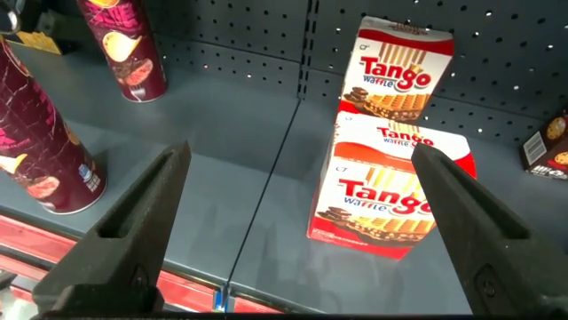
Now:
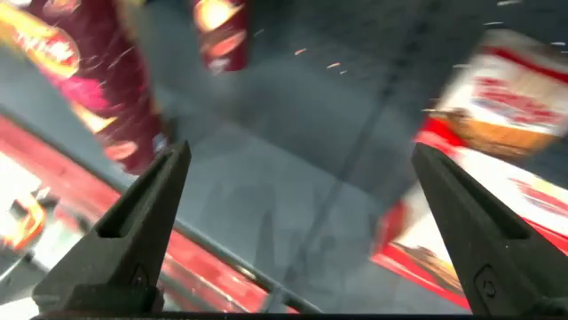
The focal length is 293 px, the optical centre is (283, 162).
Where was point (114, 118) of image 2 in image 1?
[24, 155]
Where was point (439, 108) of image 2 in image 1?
[344, 92]
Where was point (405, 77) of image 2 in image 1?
[311, 73]
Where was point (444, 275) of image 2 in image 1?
[366, 228]
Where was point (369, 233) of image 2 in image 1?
[304, 213]
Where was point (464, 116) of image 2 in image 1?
[362, 93]
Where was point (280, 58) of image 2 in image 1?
[200, 78]
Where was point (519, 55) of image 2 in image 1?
[385, 34]
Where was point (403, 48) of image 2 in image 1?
[301, 48]
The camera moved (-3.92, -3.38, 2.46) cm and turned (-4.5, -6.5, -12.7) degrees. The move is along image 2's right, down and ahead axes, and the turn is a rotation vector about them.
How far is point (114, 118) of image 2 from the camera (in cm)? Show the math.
Same point in image 1: (24, 155)
Lens distortion: small
With the camera's turn undone = (24, 155) rotated by (4.5, 6.5, 12.7) degrees = (85, 84)
Parallax in y = 84 - 118 = -34 px
Pixels from centre = 84 - 162 = -78 px
Depth = (focal length * move down - pixels from centre * move ahead) / parallax = (293 * (-3.38) - (-78) * 2.46) / (-34) = (-990.34 - (-191.88)) / (-34) = -798.46 / (-34) = 23.5 cm
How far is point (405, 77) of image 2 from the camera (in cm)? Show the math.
Same point in image 1: (311, 73)
Lens distortion: small
With the camera's turn undone = (311, 73) rotated by (4.5, 6.5, 12.7) degrees = (369, 58)
Parallax in x = 369 - 405 = -36 px
Pixels from centre = 369 - 283 = 86 px
Depth = (focal length * move right - pixels from centre * move ahead) / parallax = (293 * (-3.92) - 86 * 2.46) / (-36) = (-1148.56 - 211.56) / (-36) = -1360.12 / (-36) = 37.8 cm
